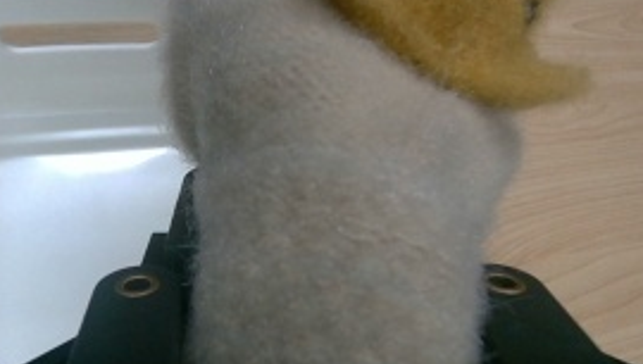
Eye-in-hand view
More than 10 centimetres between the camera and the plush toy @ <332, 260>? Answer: No.
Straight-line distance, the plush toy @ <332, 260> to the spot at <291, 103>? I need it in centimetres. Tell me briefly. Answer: The straight-line distance between the plush toy @ <332, 260> and the spot at <291, 103> is 2.3 centimetres.
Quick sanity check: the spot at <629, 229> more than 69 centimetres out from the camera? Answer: No.
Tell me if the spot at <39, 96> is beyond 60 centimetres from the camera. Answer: No.
